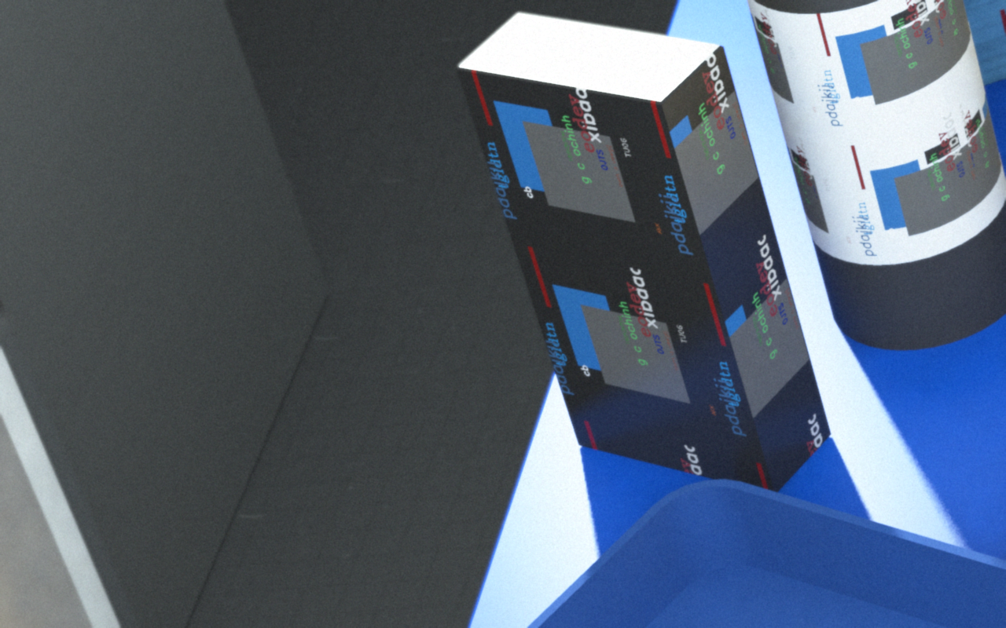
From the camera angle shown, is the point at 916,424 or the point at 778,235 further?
the point at 778,235

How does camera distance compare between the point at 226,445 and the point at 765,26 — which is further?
the point at 226,445

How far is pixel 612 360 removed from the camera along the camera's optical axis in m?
1.346

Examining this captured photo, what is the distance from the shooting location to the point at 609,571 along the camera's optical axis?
4.154 ft

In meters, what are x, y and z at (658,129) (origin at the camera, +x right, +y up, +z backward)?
(0.053, 0.063, -1.251)

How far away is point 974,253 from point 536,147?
0.181 metres

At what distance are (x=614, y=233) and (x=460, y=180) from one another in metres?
1.844

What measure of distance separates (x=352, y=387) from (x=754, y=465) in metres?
1.608

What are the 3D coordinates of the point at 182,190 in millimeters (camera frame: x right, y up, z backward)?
(-242, 94, -2784)

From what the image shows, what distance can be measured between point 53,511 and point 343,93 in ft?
2.781

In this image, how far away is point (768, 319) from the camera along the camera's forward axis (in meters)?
1.311

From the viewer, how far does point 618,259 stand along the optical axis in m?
1.308

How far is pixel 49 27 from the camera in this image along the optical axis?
2.594m

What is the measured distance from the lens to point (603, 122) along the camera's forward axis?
126.7 cm

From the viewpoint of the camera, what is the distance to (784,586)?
1285 mm

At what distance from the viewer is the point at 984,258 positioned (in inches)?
53.97

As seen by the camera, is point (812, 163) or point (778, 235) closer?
point (812, 163)

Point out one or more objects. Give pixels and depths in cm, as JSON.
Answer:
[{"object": "box", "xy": [647, 247], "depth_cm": 129.4}]
